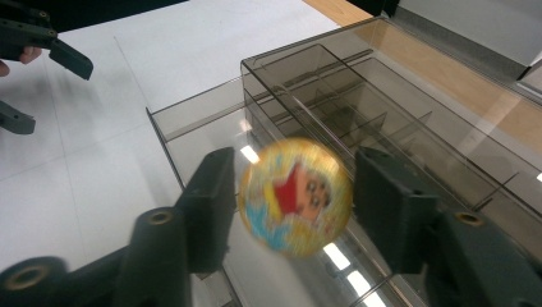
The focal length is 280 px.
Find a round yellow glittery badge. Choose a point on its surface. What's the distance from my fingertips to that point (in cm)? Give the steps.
Where the fingertips would meet: at (292, 169), depth ≈ 11.2 cm
Round yellow glittery badge: at (294, 200), depth ≈ 8.6 cm
Forward = object depth − fingertip depth = 8.6 − 11.2 = -2.6 cm
Right of the fingertips ≈ -0.1 cm
Down from the fingertips ≈ 0.8 cm
Distance = √(forward² + right² + down²) = √((-2.6)² + (-0.1)² + 0.8²) = 2.7 cm
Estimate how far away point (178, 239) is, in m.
0.060
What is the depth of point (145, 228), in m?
0.062
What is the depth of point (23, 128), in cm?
22.5
